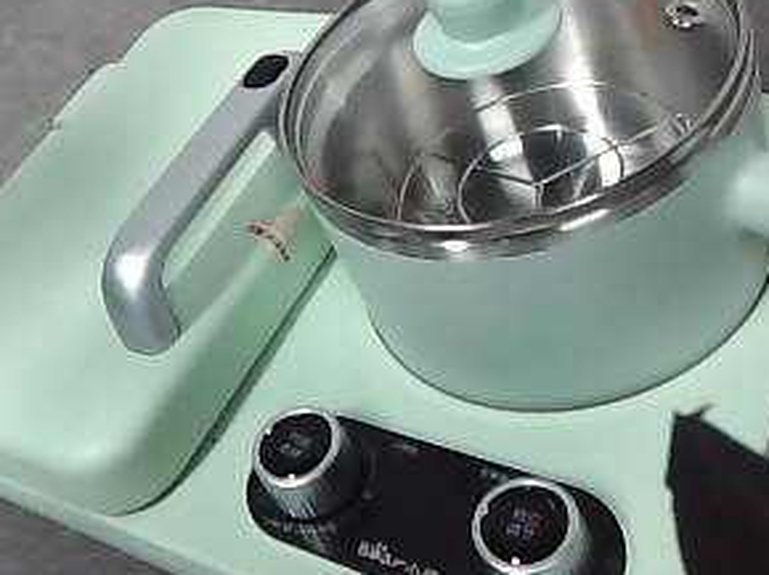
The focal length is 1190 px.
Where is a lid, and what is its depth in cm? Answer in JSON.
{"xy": [515, 91], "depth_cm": 38.4}
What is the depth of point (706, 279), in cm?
37.7
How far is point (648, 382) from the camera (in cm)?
39.2
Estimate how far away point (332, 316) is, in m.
0.470
